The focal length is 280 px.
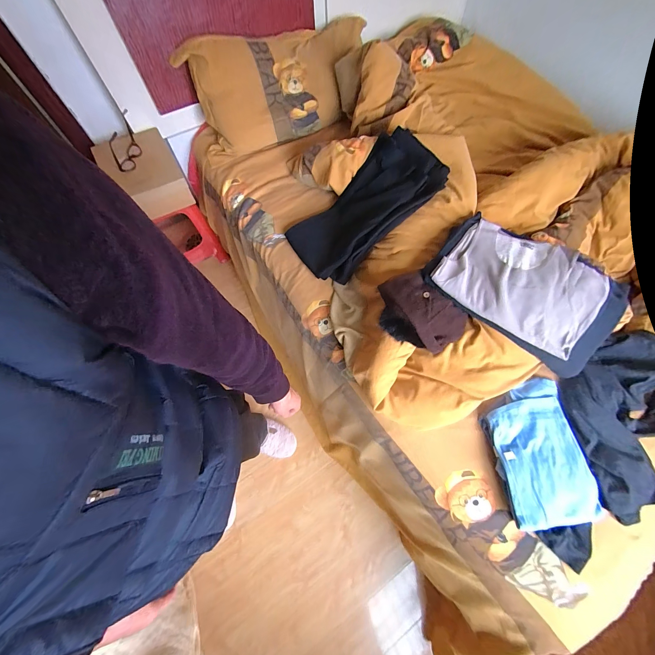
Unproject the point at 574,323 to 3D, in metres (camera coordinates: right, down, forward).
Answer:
(0.608, -0.010, 0.700)

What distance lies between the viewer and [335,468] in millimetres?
1174

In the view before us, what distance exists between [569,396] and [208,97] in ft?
4.77

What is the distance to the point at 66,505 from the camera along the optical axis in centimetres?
14.1

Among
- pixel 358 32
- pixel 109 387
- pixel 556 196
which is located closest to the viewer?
pixel 109 387

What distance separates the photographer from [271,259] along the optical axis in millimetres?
982

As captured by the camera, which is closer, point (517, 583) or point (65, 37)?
point (517, 583)

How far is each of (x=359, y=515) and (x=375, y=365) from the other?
73.5 cm

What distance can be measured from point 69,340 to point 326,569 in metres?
1.27

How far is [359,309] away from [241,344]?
54.0 cm

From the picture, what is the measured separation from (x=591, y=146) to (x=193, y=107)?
1.34 metres

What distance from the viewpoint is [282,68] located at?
3.300 ft

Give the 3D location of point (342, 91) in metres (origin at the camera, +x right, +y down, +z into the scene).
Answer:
(0.052, -0.843, 1.014)

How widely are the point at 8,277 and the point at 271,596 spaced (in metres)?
1.33

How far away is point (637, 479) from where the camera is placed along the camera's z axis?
702 mm

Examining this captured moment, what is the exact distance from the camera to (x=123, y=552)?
0.20m

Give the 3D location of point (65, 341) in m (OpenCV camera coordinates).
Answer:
(-0.113, 0.006, 0.122)

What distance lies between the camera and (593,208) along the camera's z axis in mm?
853

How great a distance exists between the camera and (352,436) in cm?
95.3

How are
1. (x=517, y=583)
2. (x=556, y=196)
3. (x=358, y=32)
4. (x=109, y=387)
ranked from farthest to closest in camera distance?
(x=358, y=32) > (x=556, y=196) > (x=517, y=583) > (x=109, y=387)

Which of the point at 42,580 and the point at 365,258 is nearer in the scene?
the point at 42,580

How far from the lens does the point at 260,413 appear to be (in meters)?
1.19
